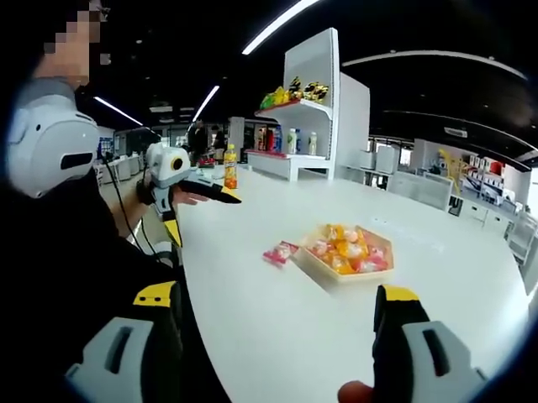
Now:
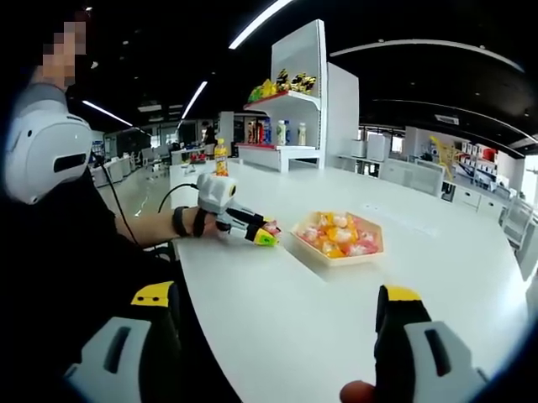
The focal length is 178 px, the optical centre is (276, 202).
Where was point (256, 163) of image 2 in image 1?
[265, 170]
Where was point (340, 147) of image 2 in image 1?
[350, 158]
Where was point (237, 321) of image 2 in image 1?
[241, 336]
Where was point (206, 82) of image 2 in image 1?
[218, 86]
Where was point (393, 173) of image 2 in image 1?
[402, 186]
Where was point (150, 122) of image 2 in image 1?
[161, 123]
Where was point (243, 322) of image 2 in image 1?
[247, 337]
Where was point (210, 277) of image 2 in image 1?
[214, 287]
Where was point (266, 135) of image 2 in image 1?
[277, 143]
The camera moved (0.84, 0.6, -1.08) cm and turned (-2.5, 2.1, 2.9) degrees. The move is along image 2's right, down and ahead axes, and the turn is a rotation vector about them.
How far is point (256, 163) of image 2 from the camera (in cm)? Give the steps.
In image 1: (265, 170)
Lens distortion: small
Without the rotation = (265, 170) rotated by (2.5, -2.1, -2.9) degrees = (256, 163)
Disparity in x = 256 - 256 = 0 px, too small to triangulate
Depth: about 135.7 cm
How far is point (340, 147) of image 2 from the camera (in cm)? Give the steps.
In image 1: (350, 158)
Lens distortion: too large to triangulate
Depth: about 295.7 cm
